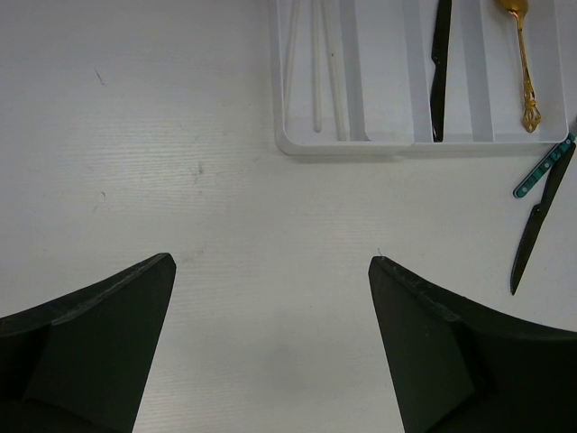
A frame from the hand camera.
To line the gripper up with the white tray at 383,36, it needs to move 118 mm right.
Compared with the fingertips, the dark knife at 439,54 sits off to the side by 187 mm right.
With respect to the fingers, the gold spoon at 529,121 is located on the right.
To reach the teal handle at 527,182, the hand has to go right.
